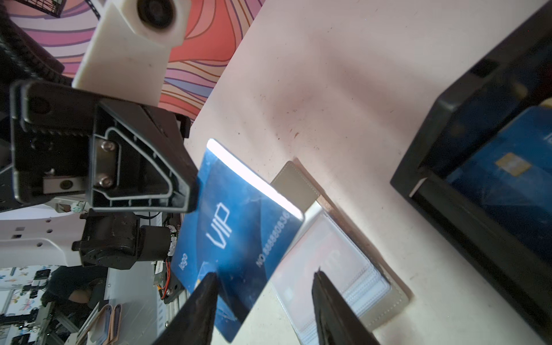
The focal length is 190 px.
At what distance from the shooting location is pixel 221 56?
0.495 meters

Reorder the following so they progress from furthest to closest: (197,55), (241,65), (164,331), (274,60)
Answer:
(197,55), (241,65), (274,60), (164,331)

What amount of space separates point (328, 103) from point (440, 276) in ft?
0.579

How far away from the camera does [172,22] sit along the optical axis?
0.389ft

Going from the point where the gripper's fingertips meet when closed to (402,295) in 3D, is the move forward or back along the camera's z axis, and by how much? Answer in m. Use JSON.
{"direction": "forward", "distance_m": 0.042}

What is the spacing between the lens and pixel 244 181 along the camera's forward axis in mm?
78

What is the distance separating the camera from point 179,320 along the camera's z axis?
0.065 m

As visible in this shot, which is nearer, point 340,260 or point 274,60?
point 340,260

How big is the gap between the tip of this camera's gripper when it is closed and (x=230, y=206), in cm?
4.1

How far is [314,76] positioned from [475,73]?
0.614 ft

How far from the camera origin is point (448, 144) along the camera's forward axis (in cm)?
10.4

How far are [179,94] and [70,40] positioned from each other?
0.212m

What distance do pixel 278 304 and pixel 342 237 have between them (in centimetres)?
10.4

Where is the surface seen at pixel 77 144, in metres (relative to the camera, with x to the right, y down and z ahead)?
(-0.121, -0.017, 0.124)

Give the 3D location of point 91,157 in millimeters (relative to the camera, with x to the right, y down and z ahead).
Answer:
(-103, -8, 114)

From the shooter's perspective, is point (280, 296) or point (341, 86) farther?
point (341, 86)

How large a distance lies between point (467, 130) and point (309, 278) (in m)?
0.153

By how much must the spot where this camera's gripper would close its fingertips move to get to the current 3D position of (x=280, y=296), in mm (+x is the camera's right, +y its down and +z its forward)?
(17, 68, 102)

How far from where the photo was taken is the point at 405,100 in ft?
0.553

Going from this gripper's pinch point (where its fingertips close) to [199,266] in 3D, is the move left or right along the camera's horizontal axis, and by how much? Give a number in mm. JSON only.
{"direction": "left", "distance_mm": 33}

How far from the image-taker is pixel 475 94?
0.265ft

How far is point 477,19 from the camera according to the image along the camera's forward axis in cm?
14.8

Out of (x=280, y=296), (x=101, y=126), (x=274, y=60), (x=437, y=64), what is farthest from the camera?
(x=274, y=60)

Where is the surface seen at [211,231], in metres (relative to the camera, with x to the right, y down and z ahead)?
(-0.026, 0.027, 0.092)

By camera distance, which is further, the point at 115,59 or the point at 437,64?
the point at 437,64

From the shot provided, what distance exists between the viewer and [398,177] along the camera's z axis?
12.5 centimetres

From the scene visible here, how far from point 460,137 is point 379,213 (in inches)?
3.06
